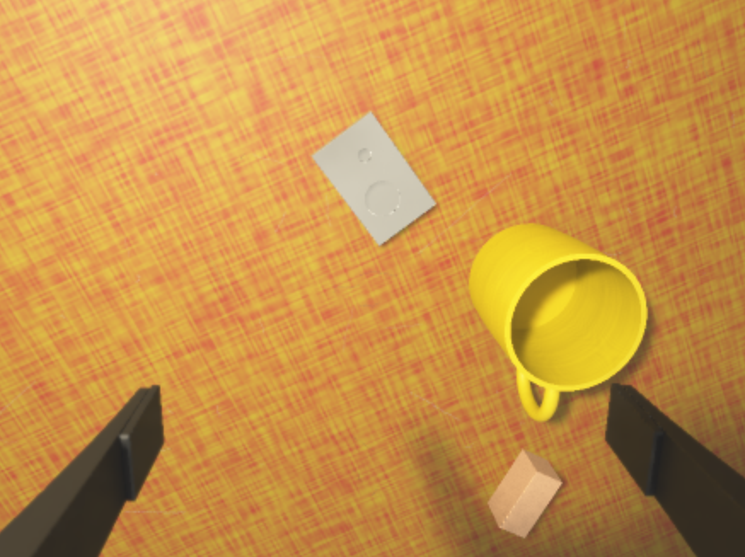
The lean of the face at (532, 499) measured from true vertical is 89°.
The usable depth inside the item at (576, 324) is 9cm.
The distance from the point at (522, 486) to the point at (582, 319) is 14cm.
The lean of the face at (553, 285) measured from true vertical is 90°.
